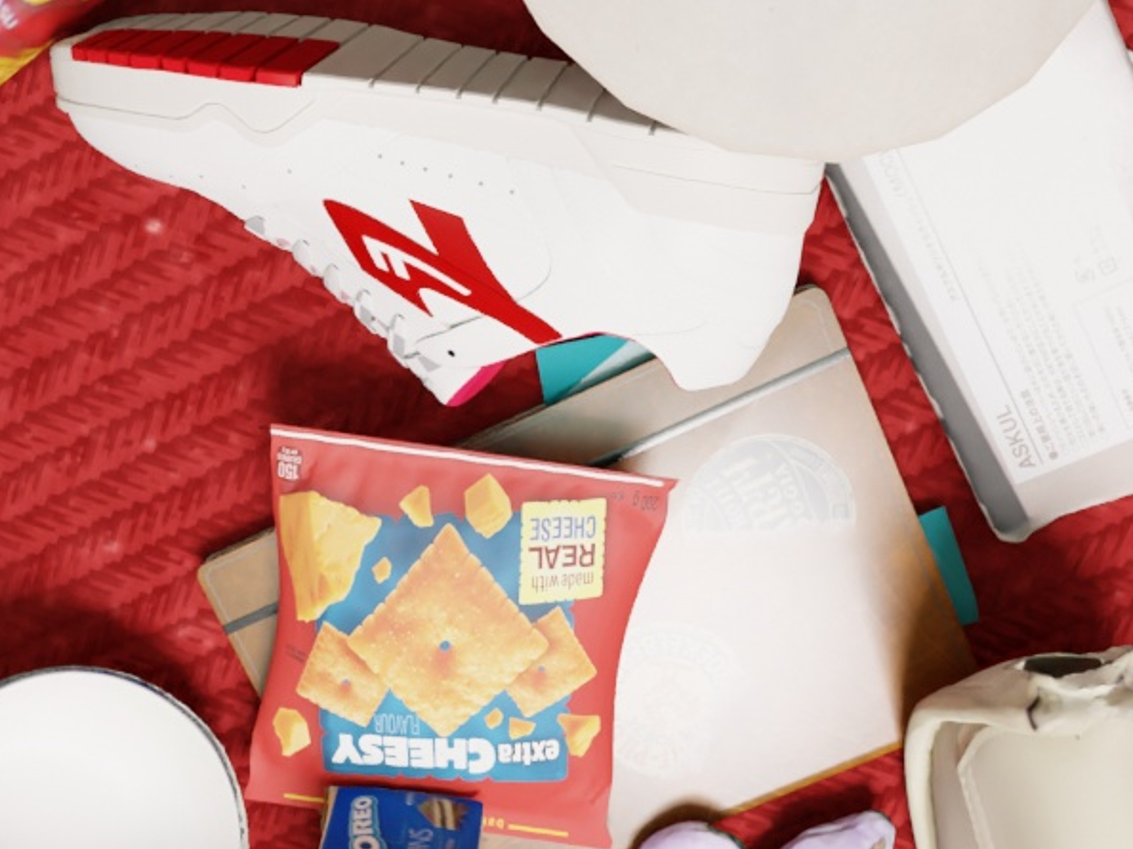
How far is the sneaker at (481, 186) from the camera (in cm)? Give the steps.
Edges: (58, 103), (803, 249)
Real size parallel to the image plane ≈ 23.5 cm
Size in pixels = sqrt((803 - 58)^2 + (249 - 103)^2) = 759 px
Focal length ≈ 1750 px
Depth = focal length * real size / size in pixels = 1750 * 23.5 / 759 = 54.2 cm
